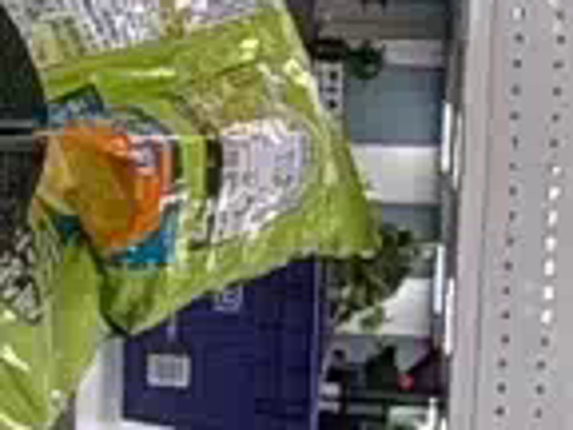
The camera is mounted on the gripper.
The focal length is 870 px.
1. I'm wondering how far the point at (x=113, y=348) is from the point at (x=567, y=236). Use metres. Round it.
Around 1.01 metres.
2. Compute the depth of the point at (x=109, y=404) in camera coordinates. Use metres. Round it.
That's 1.43 metres.
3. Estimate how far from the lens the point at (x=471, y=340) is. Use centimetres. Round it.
Its depth is about 57 centimetres.
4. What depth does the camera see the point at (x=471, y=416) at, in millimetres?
Its depth is about 580 millimetres.
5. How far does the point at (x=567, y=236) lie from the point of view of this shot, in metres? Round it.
It's about 0.55 metres away.
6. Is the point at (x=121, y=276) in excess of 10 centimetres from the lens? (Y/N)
Y.
